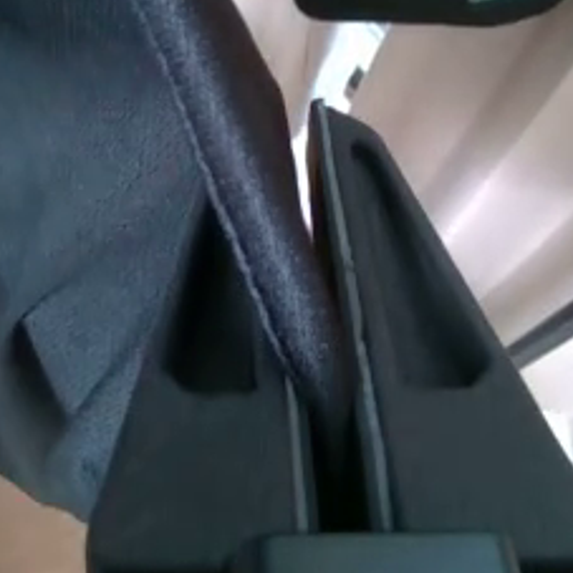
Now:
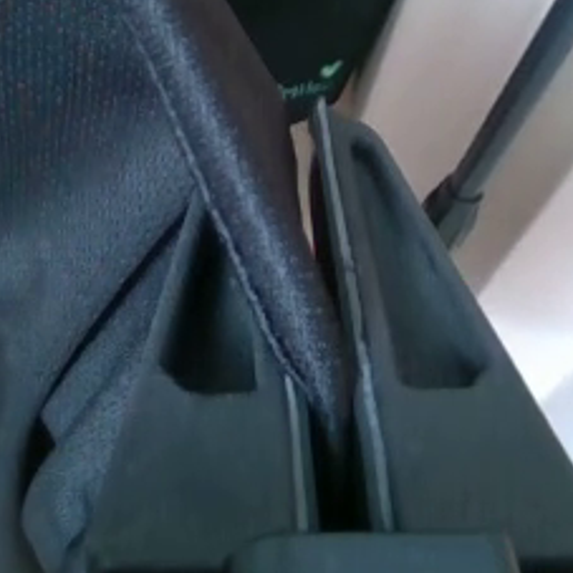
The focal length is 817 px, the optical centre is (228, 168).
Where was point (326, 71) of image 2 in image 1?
out of view
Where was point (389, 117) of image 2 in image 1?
out of view
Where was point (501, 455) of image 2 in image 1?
on the gripper
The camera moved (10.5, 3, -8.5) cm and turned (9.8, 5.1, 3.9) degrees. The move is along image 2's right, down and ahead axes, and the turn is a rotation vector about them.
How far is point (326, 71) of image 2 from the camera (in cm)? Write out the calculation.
Same point in image 1: out of view, so can't triangulate
Depth by eye ~ 75.2 cm
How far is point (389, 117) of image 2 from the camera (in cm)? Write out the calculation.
Same point in image 1: out of view, so can't triangulate
Depth by eye ~ 76.5 cm
